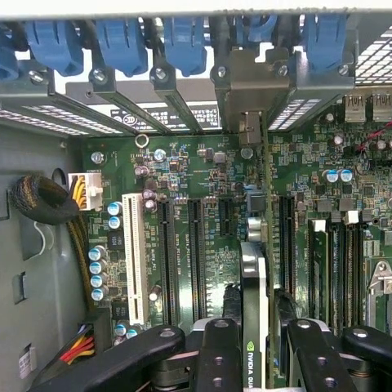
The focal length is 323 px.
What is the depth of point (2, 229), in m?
0.150
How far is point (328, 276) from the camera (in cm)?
22.3
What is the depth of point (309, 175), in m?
0.219
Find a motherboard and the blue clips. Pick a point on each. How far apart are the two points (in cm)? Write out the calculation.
Motherboard: pixel (371, 188), depth ≈ 22.1 cm
Blue clips: pixel (185, 42), depth ≈ 9.2 cm
Offset across the image ≈ 11.3 cm
Depth offset = 22.1 - 9.2 = 12.9 cm
Distance = √(offset across the image² + depth offset²) = √(11.3² + 12.9²) = 17.1 cm
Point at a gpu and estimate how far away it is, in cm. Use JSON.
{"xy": [255, 310], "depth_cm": 14.9}
